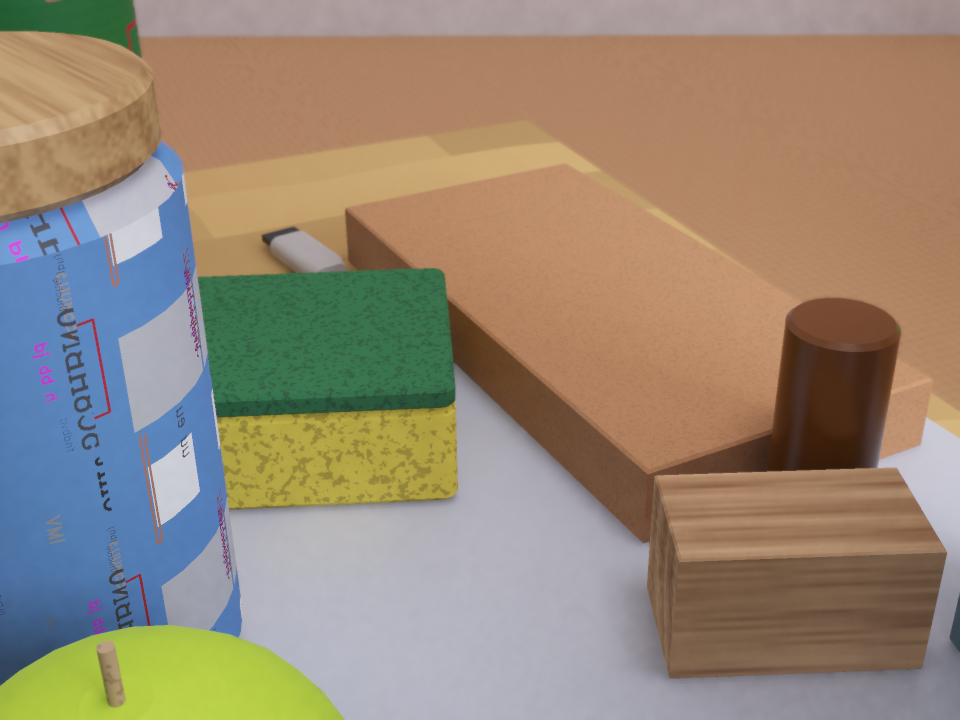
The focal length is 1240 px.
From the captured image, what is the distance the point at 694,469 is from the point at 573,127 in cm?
244.2

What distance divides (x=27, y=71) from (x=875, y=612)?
0.658 feet

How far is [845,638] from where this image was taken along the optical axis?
0.27m

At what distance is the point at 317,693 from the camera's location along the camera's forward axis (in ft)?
0.65

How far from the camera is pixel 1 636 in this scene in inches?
9.06

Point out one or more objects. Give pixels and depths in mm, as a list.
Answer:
- cylinder [833, 386]: 283 mm
- box [605, 329]: 368 mm

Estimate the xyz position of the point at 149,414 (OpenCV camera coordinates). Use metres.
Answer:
(-0.060, 0.010, 0.227)

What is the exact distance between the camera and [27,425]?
0.21 metres

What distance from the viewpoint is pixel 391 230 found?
434 millimetres

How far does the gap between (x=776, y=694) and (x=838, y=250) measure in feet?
6.38

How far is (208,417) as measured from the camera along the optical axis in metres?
0.25

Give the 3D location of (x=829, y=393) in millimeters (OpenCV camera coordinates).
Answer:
(80, 8, 284)

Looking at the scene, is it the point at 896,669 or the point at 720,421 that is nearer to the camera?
the point at 896,669

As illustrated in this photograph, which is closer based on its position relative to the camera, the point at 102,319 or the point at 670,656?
the point at 102,319

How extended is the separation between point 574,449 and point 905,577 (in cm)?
10.0

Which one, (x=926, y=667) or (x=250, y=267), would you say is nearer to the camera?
(x=926, y=667)

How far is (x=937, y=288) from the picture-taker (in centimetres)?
198.4

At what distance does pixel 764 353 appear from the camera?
354mm
